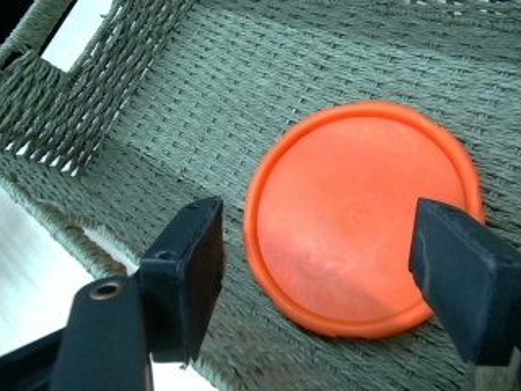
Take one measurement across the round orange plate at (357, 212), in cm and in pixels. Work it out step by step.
Actual span ≈ 14.8 cm
Edges: (297, 324), (416, 112)
Apparent span = √((416 - 297)² + (324 - 112)²) = 243 px
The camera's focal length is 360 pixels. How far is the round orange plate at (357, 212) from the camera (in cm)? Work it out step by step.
Distance = focal length × actual span / apparent span = 360 × 14.8 / 243 = 21.9 cm
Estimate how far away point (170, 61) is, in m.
0.37
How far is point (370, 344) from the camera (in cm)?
21.0
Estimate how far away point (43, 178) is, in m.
0.28
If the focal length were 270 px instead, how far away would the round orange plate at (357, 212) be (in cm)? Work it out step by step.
Distance = focal length × actual span / apparent span = 270 × 14.8 / 243 = 16.4 cm
